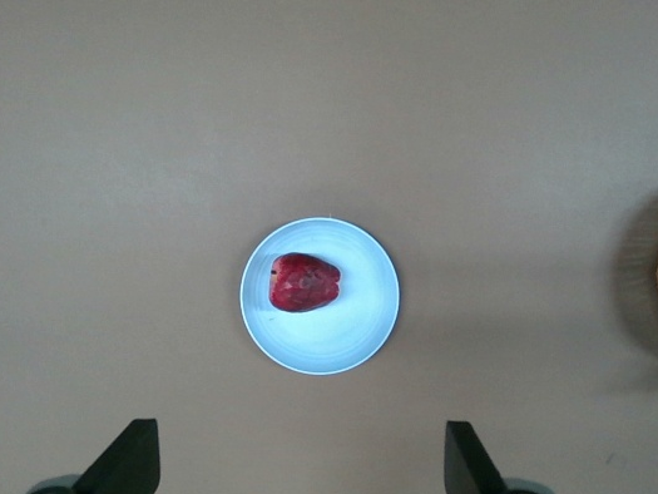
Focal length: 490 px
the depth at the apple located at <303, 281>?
Roughly 0.564 meters.
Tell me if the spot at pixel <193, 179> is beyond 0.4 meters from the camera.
Yes.
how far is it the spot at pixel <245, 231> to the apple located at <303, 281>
Roughly 0.116 meters.
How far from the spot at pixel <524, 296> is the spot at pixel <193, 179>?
Roughly 0.452 meters.
